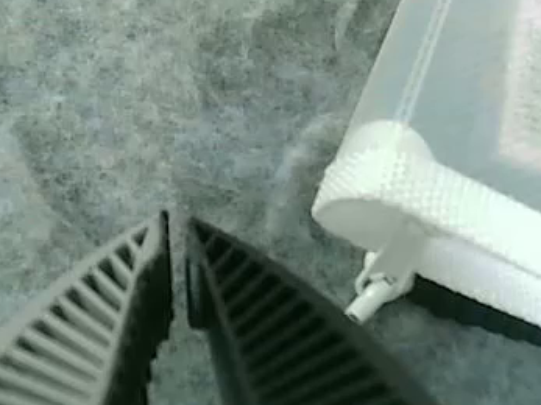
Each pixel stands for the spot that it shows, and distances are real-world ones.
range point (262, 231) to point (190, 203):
0.7 inches
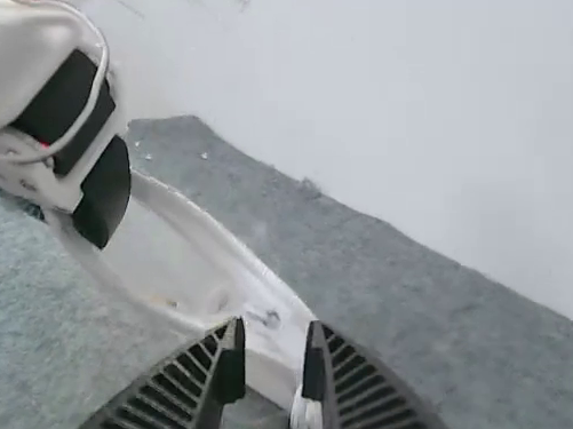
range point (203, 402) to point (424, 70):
18.5 inches
